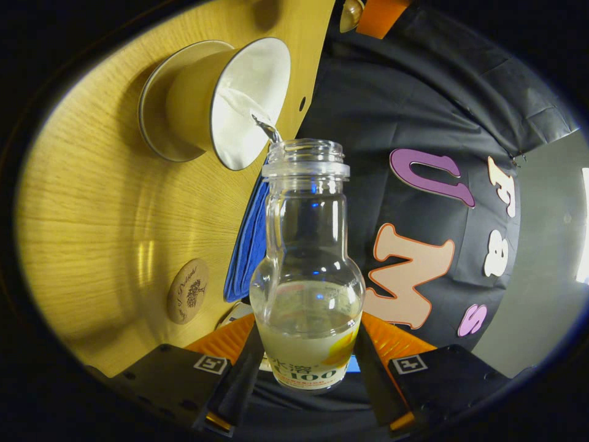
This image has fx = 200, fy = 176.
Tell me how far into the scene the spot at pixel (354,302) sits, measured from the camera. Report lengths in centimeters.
8.0 cm.
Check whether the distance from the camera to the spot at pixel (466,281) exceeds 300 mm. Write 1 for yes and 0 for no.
1
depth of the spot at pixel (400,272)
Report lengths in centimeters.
51.0 cm.
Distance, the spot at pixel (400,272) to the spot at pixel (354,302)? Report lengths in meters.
0.537 m.
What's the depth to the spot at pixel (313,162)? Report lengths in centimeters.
7.4 cm.
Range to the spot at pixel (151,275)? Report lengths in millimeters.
129 mm.
